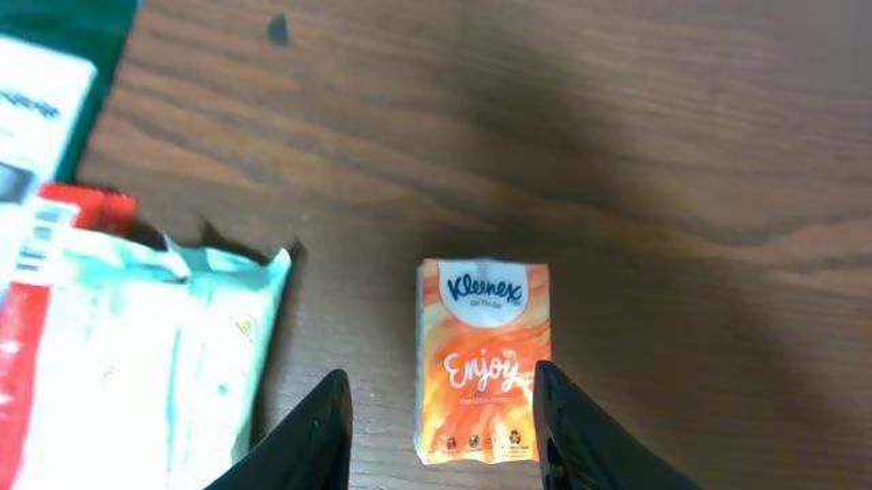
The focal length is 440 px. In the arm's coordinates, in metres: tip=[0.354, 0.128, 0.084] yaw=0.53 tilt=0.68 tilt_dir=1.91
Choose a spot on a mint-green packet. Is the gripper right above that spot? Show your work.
Mint-green packet: pixel (150, 355)
Going straight down, the gripper lands at: (398, 377)
Gap right in the image: about -0.085 m
Gap up in the image: about 0.008 m
Image right, in the arm's axes = (cos(yaw), sin(yaw)) = (cos(0.53), sin(0.53)) = (0.863, 0.506)
Image up, in the arm's axes = (-sin(yaw), cos(yaw)) = (-0.506, 0.863)
Move = gap right * image right + gap up * image up = -0.085 * (0.863, 0.506) + 0.008 * (-0.506, 0.863) = (-0.077, -0.036) m
Goal = tip + move = (0.354, 0.128) + (-0.077, -0.036) = (0.277, 0.092) m
Length of the move = sqrt((-0.077)^2 + (-0.036)^2) = 0.085 m
Lined up (within 0.02 m)? 0.085 >= 0.02, so no
